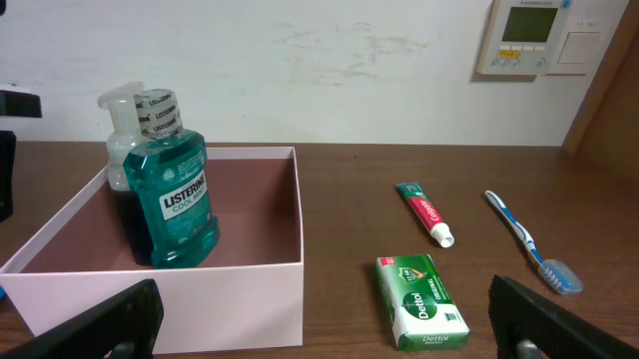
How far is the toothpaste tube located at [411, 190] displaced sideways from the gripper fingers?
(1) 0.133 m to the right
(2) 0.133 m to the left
(1)
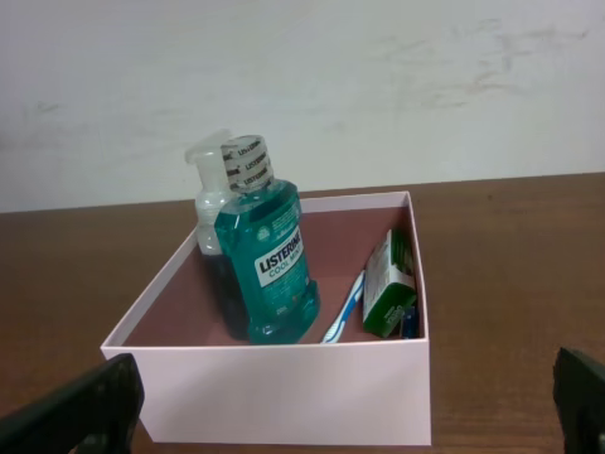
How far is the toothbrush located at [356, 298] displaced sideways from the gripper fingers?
0.017 m to the right
